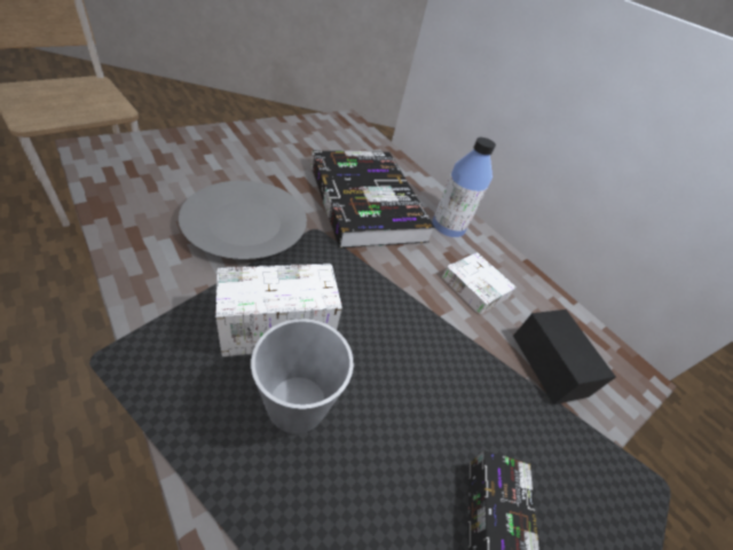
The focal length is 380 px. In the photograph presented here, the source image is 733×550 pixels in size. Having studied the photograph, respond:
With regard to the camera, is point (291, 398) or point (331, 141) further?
point (331, 141)

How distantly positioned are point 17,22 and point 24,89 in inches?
9.64

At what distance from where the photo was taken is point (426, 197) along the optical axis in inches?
28.74

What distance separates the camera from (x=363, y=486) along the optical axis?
14.34 inches

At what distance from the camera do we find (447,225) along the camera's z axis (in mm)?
646

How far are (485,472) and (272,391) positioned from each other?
22.4 centimetres

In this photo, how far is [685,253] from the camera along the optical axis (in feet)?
2.00

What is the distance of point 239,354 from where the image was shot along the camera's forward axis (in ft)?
1.42

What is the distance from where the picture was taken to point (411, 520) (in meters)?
0.35

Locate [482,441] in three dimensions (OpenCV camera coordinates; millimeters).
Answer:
(127, 182, 417)

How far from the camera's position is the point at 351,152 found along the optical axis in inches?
28.40

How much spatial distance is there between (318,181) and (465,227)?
0.877 ft

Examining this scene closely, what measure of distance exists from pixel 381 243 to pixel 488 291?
178mm

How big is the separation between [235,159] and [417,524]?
62.7cm

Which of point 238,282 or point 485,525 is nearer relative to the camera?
point 485,525

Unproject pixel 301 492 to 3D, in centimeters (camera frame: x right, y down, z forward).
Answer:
(-6.0, 20.0, 35.1)

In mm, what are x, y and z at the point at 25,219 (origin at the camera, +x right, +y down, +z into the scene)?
(-1528, -249, 1709)

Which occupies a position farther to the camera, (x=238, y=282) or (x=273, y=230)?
(x=273, y=230)

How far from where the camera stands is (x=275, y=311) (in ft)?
1.28

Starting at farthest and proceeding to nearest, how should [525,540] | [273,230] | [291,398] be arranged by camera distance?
[273,230] > [291,398] > [525,540]

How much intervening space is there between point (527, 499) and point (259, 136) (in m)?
0.73

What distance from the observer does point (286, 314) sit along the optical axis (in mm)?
396

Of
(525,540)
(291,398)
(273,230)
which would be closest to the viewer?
(525,540)
